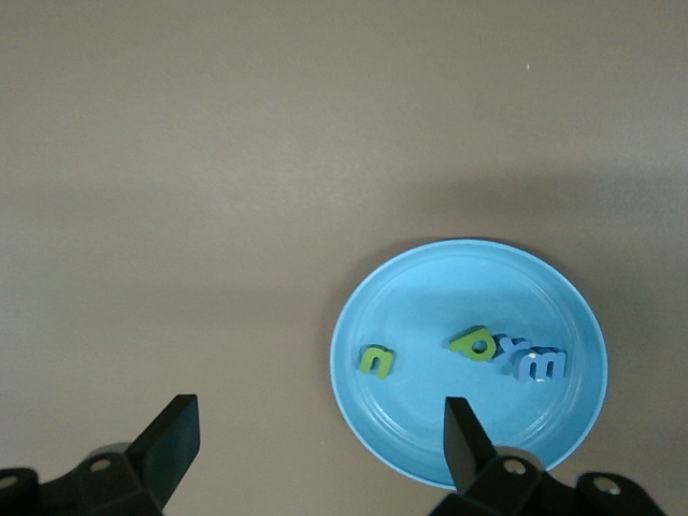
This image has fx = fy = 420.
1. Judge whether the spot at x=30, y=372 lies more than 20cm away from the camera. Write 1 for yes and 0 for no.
1
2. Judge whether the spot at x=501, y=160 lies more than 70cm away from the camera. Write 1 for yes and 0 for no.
0
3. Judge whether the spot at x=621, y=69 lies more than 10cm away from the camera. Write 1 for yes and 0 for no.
1
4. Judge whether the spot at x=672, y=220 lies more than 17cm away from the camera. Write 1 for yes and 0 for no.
1
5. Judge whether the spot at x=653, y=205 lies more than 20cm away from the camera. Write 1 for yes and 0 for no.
1
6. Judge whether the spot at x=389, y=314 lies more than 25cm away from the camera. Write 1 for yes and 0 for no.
1
